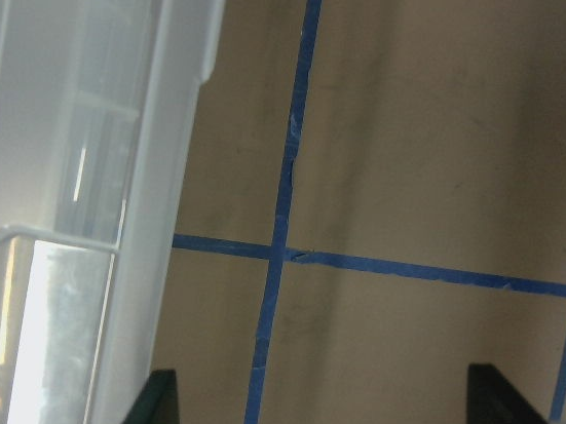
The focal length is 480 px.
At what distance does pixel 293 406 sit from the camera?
353mm

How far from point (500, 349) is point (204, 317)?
22.5 cm

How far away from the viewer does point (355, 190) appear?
0.340 metres

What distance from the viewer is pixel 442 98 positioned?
1.112ft

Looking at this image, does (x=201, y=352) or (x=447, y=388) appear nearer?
(x=201, y=352)

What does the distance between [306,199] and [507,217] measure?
0.152m

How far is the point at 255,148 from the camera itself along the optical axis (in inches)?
12.95

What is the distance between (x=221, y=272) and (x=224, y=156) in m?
0.081

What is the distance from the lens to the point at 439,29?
13.11 inches

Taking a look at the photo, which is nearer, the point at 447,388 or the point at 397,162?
the point at 397,162

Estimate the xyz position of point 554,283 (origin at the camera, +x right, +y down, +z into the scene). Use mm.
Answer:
(207, 55, 364)

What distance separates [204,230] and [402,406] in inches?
7.82

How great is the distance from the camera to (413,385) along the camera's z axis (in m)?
0.361

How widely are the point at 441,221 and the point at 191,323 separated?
0.637ft

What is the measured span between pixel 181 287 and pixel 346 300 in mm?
119

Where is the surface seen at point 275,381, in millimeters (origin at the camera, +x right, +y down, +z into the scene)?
(-5, 123, 349)

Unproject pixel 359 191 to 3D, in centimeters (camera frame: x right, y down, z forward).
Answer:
(5.4, -1.5, 34.0)

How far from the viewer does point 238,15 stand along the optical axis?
31.8cm

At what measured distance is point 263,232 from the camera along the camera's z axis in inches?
13.24

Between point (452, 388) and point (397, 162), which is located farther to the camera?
point (452, 388)

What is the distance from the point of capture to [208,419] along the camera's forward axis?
1.138ft
